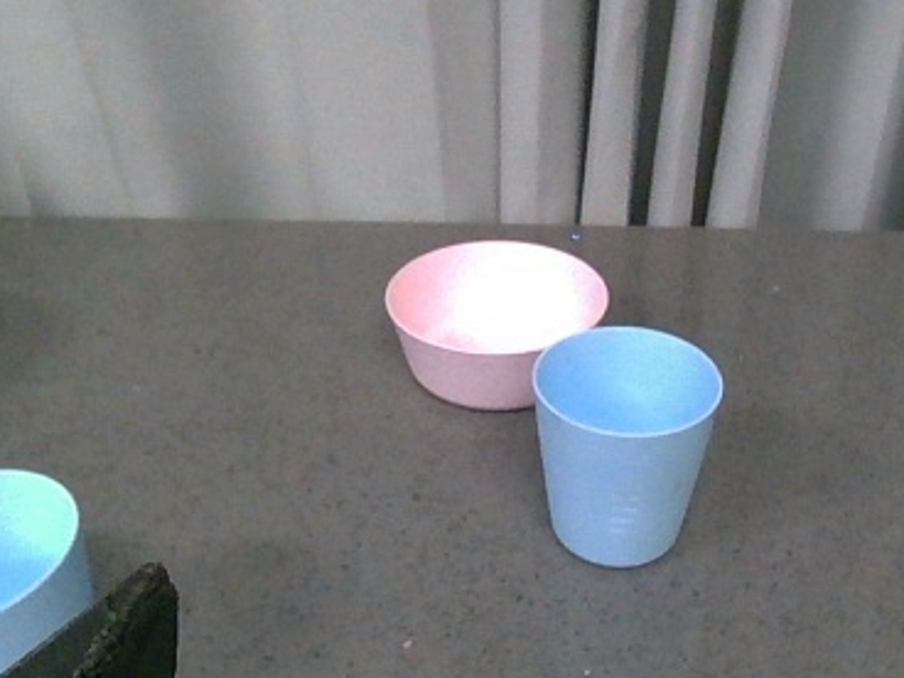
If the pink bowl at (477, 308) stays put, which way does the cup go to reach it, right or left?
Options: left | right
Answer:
left
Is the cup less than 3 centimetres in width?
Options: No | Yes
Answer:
No
